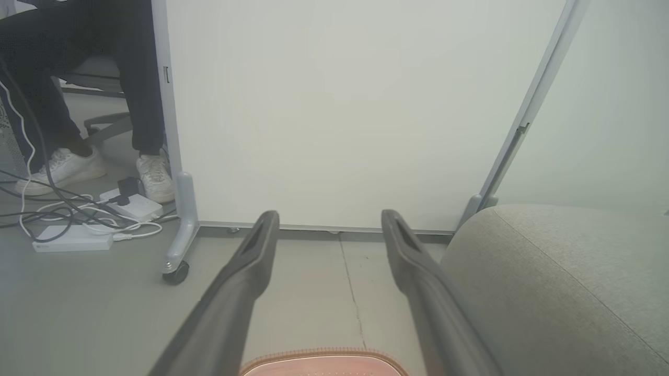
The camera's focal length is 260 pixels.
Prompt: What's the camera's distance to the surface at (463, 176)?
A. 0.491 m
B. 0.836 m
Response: B. 0.836 m

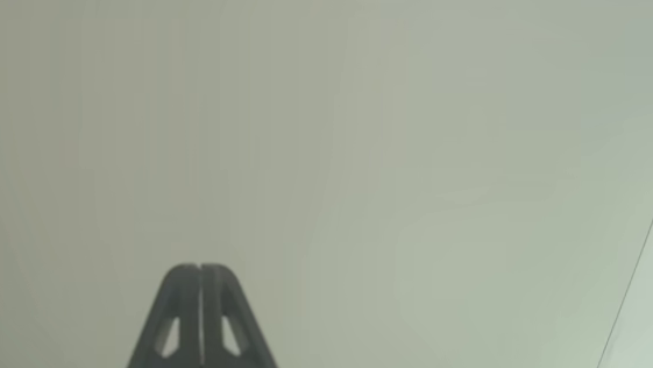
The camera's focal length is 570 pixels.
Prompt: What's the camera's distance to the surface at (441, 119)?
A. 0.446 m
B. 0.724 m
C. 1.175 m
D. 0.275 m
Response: B. 0.724 m

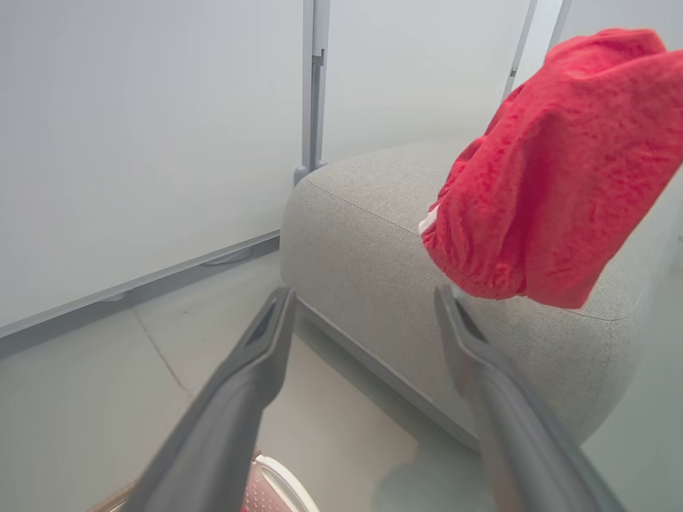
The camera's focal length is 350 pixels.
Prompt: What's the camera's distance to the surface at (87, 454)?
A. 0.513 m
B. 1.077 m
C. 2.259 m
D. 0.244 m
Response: A. 0.513 m

